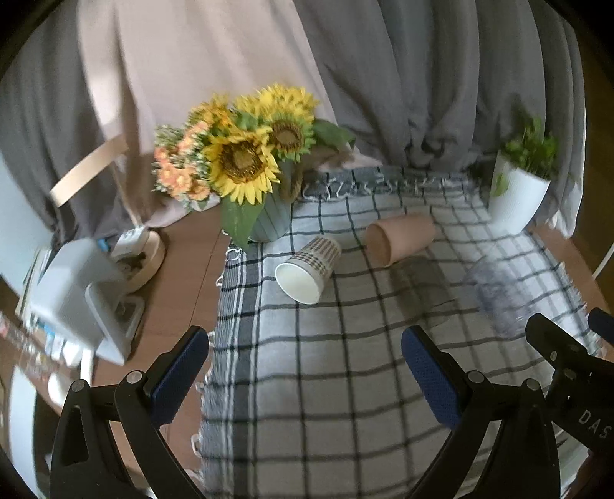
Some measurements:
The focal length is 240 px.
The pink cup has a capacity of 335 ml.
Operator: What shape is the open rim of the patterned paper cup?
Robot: round
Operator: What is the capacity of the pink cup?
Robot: The pink cup holds 335 ml.
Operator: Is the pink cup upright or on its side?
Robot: on its side
Operator: Point (323, 204) or point (356, 326), which one's closer?
Robot: Point (356, 326).
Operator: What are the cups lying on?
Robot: a checked cloth on a table
Operator: Which of the patterned paper cup @ (309, 269) and the checked cloth @ (326, 384) is at the front, depth-wise?
Robot: The checked cloth.
Operator: How far is the pink cup @ (401, 239) from me, looking through this camera? Roughly is fine.
Robot: ~327 mm.
Operator: how far apart the patterned paper cup @ (309, 269) and the pink cup @ (401, 239)
Roughly is fine.
Robot: ~143 mm.
